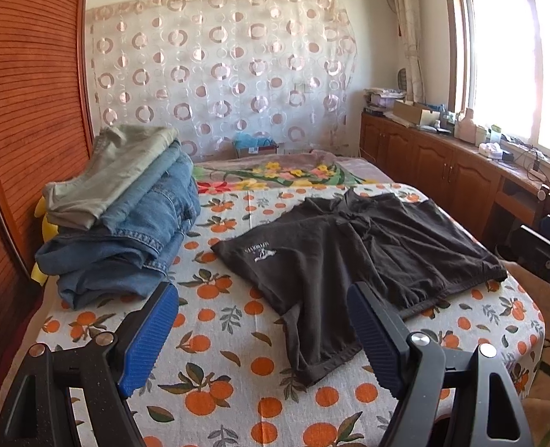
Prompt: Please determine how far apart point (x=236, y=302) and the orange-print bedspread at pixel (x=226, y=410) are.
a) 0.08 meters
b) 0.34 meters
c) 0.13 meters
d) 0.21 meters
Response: c

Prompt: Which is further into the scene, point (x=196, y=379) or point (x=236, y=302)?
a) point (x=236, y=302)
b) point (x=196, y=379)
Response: a

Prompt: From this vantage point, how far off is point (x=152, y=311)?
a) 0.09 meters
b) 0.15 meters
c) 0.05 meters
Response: a

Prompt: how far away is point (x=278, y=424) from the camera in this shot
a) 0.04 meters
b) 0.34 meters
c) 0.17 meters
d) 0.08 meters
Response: c

